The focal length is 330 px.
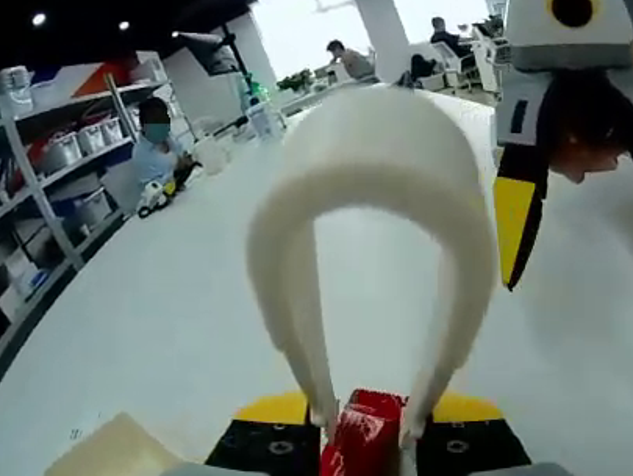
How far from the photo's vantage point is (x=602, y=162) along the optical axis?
0.143 meters

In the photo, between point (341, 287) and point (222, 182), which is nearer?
point (341, 287)

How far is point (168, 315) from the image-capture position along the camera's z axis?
1.076ft

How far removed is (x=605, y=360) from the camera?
0.101 m

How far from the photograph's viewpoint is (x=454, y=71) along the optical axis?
4.061 metres

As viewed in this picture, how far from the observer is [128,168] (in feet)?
6.506

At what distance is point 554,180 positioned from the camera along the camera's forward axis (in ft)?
0.778

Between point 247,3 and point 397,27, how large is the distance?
98.82 inches

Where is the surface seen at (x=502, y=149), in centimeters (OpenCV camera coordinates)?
(9.0, -4.5, 14.0)

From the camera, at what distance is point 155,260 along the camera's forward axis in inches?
20.64

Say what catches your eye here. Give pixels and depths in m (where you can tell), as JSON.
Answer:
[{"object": "pale yellow shallow container", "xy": [96, 475]}, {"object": "red foil-wrapped snack bar", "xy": [352, 475], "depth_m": 0.104}, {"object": "white table", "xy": [610, 403], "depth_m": 0.085}]

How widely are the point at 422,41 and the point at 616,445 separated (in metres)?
5.721

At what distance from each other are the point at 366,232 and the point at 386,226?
20 mm

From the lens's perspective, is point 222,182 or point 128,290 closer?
point 128,290

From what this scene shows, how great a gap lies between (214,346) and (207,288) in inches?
4.14

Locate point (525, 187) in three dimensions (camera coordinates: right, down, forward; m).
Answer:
(0.093, -0.024, 0.126)

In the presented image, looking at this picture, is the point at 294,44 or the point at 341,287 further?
the point at 294,44

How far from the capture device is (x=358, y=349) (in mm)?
185
